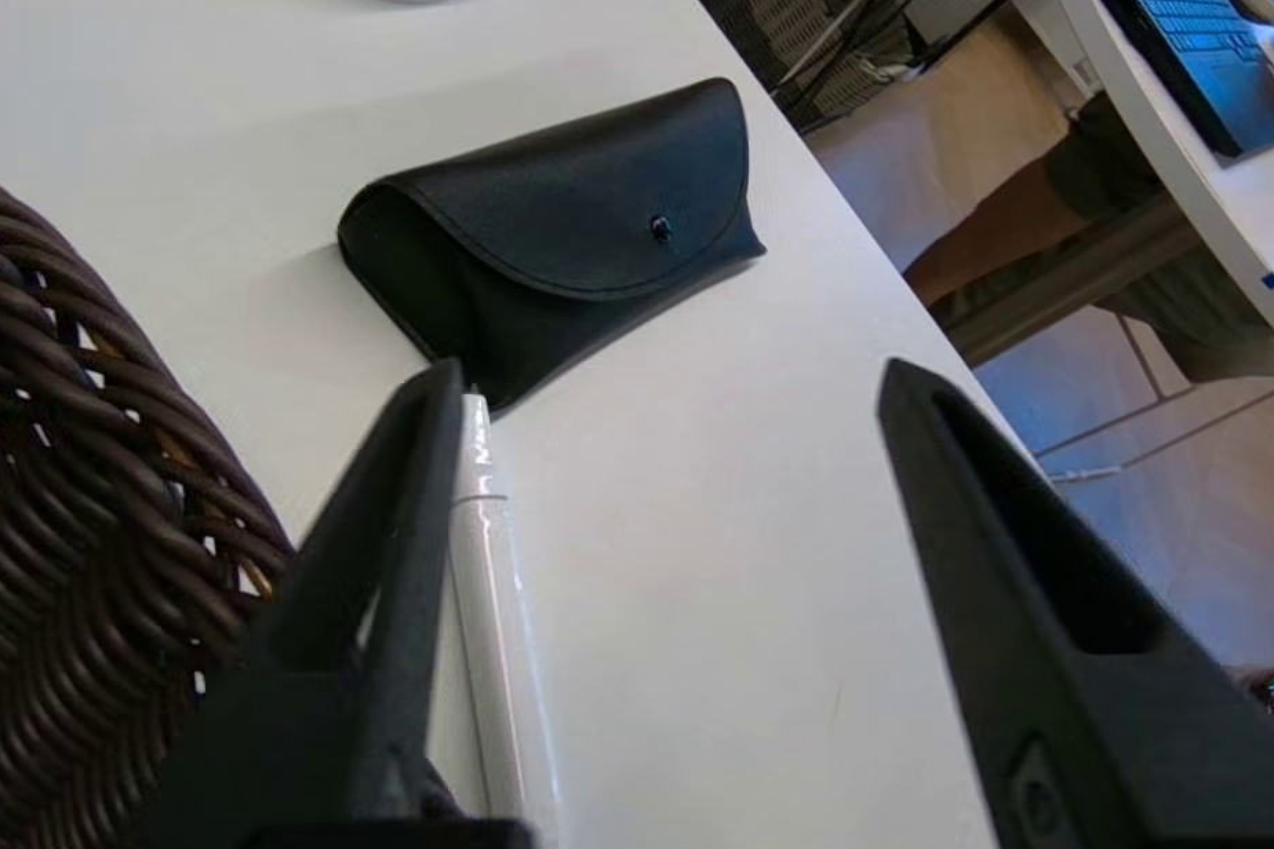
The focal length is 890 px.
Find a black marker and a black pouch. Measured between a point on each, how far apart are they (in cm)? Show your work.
Black marker: at (494, 623), depth ~ 24.1 cm
Black pouch: at (561, 232), depth ~ 27.7 cm
Gap in the image plane ~ 11.5 cm
Depth gap = 27.7 - 24.1 = 3.6 cm
Total distance = sqrt(gap in the image plane**2 + depth gap**2) = sqrt(11.5**2 + 3.6**2) = 12.1 cm
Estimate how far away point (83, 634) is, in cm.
12.9
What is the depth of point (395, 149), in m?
0.301
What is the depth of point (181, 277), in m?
0.241
